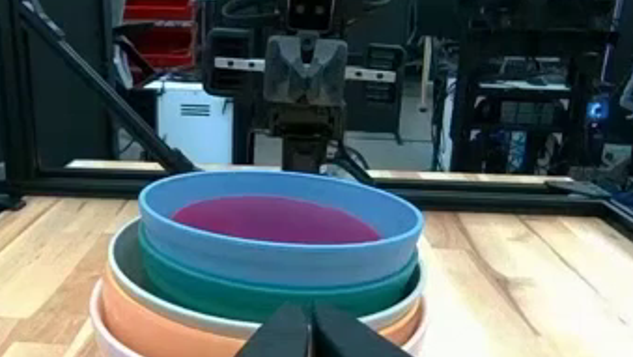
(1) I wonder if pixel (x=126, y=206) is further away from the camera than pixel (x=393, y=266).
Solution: yep
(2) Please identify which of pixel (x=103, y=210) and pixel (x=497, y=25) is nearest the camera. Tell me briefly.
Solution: Of pixel (x=103, y=210) and pixel (x=497, y=25), the camera is closer to pixel (x=103, y=210).
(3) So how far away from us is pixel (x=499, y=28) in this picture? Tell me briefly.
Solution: Pixel (x=499, y=28) lies at roughly 244.2 cm from the camera.
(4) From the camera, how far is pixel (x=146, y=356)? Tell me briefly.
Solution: The camera sees pixel (x=146, y=356) at a depth of 26.0 cm.
